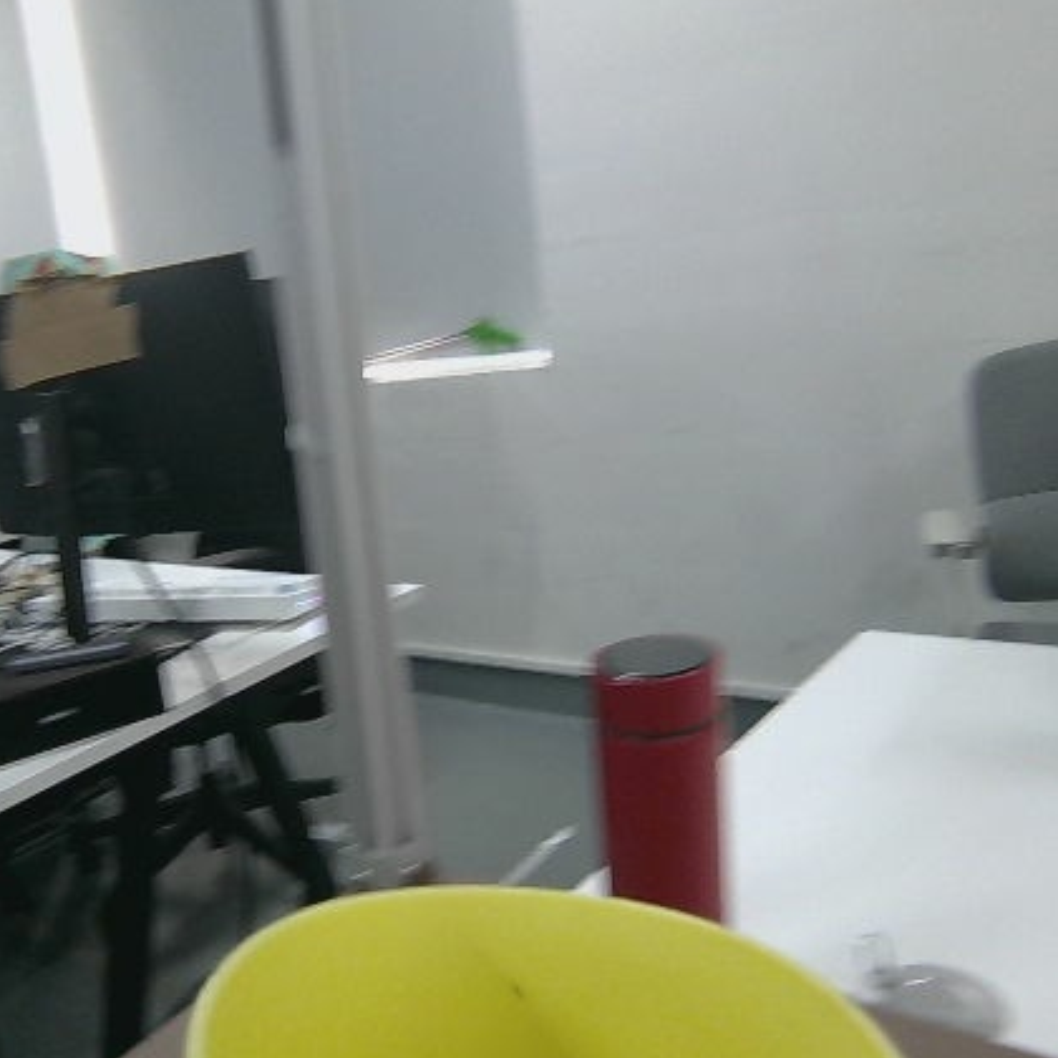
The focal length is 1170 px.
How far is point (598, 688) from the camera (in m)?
0.557
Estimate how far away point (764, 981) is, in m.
0.136
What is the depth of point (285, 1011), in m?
0.139
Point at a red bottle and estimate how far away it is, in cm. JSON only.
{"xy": [661, 678], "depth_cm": 54.6}
